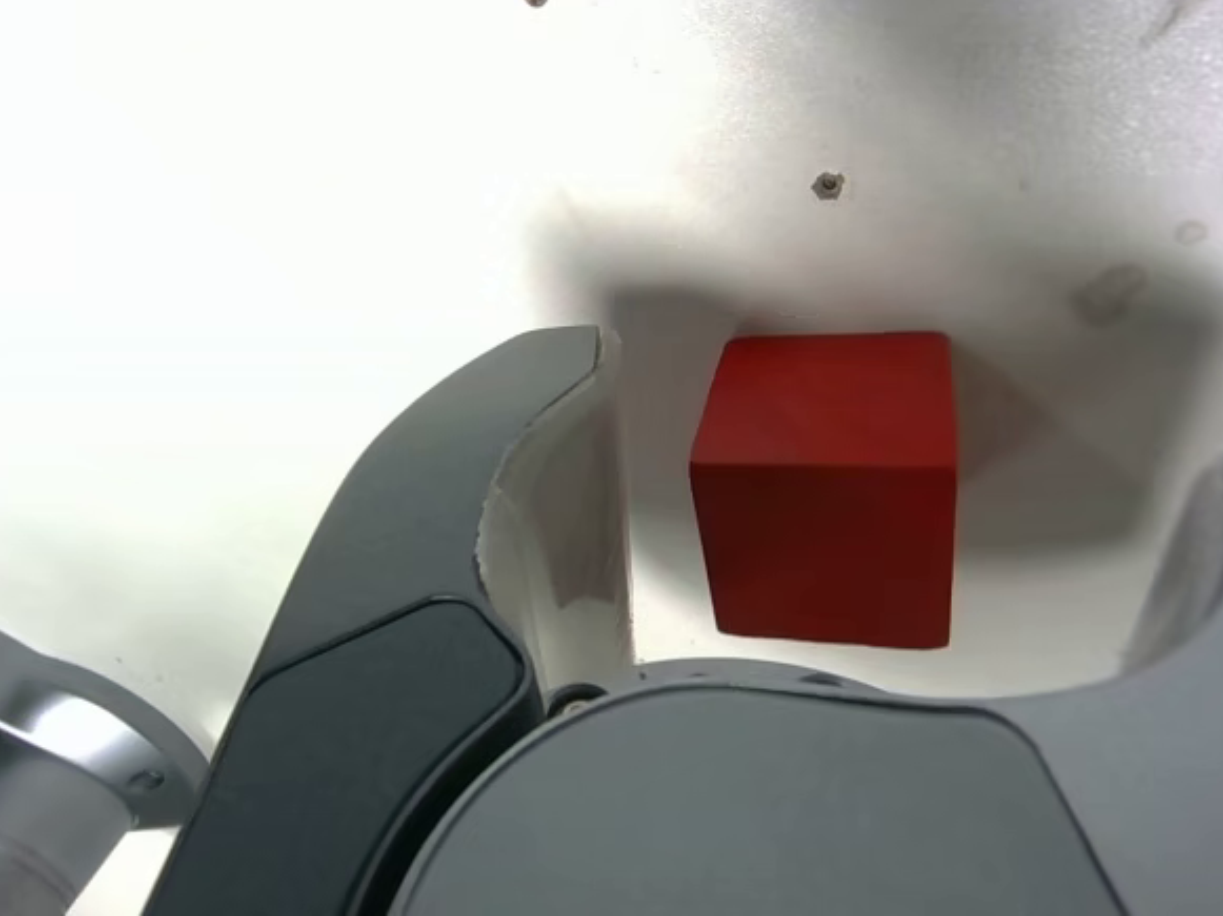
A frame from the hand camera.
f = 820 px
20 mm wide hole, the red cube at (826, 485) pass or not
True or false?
false
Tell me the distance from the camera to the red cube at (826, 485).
about 119 mm
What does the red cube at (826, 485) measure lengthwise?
about 54 mm
